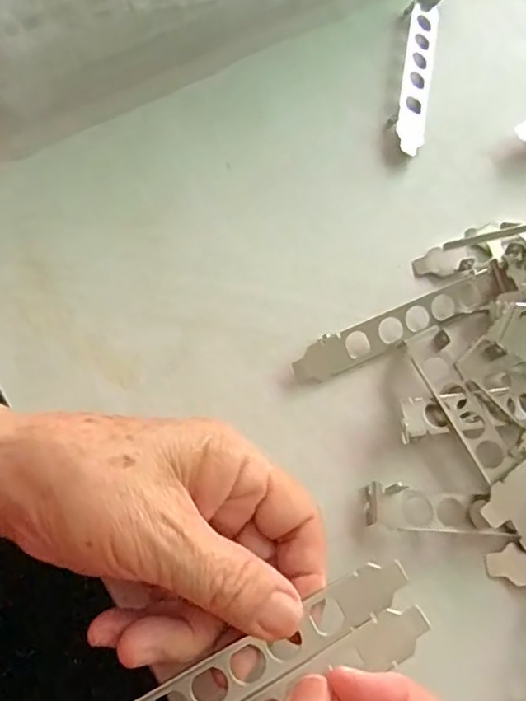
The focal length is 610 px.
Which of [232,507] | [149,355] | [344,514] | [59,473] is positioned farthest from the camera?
[149,355]

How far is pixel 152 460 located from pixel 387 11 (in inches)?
13.02

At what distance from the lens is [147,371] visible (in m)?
0.310

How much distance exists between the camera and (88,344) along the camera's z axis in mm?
314

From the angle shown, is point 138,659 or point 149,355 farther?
point 149,355

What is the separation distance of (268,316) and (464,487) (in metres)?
0.129

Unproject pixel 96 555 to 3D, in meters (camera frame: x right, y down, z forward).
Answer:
(-0.057, 0.071, 0.207)

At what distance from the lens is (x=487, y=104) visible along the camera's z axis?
372mm

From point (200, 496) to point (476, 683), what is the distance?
15.0cm

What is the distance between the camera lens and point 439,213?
1.125 feet

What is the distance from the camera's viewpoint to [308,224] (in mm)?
341

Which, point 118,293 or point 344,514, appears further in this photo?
point 118,293

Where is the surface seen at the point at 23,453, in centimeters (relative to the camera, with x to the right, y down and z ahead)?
(-8.5, 3.6, 21.4)

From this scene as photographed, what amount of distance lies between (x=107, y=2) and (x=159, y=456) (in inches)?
9.39

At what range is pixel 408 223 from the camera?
0.340 metres

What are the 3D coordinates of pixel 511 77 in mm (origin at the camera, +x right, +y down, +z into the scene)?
(153, -168, 381)

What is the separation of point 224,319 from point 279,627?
158mm

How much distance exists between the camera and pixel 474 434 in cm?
28.5

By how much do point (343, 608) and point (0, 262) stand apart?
243 mm

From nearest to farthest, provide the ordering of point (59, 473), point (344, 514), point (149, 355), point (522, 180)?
point (59, 473)
point (344, 514)
point (149, 355)
point (522, 180)

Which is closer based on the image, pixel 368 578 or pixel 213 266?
pixel 368 578

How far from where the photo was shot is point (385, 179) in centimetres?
35.2

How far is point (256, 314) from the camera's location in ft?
1.056
